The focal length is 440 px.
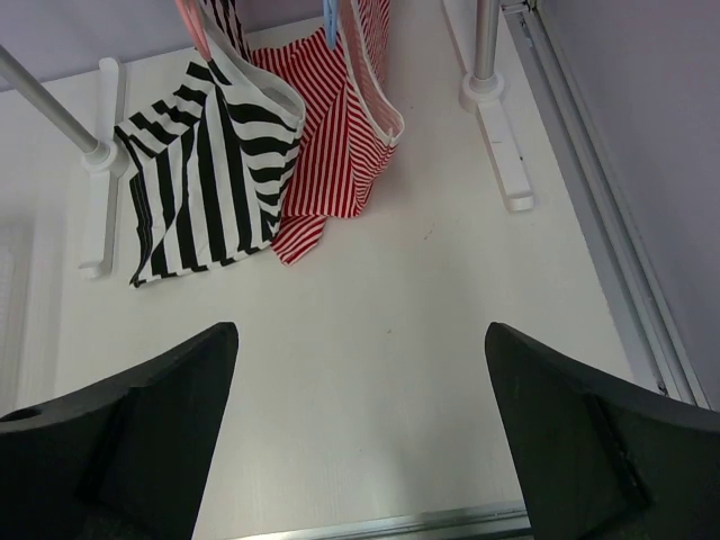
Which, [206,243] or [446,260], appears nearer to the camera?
[446,260]

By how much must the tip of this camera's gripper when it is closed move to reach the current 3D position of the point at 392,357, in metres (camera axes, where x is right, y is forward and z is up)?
(0.032, 0.337, -0.071)

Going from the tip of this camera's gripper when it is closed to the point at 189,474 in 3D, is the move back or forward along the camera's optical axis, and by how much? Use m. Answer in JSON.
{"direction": "back", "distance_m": 0.039}

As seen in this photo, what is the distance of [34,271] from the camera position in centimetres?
59.1

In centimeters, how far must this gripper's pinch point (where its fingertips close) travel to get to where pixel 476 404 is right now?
35.0

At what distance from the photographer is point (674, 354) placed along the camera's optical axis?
463 mm

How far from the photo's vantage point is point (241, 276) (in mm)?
545

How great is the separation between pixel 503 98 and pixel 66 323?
635mm

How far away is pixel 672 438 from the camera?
0.060 meters

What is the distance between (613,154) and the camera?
54.2 cm

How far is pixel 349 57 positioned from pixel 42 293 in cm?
52.2

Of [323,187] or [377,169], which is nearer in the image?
[377,169]

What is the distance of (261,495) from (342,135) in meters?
0.434

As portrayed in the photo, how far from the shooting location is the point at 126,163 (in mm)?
627

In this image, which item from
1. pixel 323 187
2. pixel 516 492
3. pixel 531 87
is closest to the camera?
pixel 516 492

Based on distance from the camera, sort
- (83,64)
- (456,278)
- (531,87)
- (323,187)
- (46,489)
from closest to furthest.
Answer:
(46,489), (456,278), (323,187), (531,87), (83,64)

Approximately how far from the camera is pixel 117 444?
0.259ft

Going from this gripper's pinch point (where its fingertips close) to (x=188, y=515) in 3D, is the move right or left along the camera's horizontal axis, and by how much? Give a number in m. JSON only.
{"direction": "left", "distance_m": 0.043}

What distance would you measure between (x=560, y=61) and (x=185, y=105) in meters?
0.542

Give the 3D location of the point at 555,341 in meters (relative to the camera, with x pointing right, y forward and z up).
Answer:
(0.203, 0.468, -0.071)

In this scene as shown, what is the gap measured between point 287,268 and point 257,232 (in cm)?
6.4

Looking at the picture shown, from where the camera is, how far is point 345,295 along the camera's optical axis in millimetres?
518

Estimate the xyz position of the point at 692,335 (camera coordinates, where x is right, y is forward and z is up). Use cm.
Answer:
(35.0, 46.5, -6.5)

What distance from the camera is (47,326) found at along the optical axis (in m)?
0.559

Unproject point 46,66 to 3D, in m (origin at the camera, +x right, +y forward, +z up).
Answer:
(-0.509, 0.698, 0.333)

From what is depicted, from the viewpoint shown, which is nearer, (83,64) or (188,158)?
(188,158)

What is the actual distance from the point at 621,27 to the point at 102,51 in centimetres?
73.0
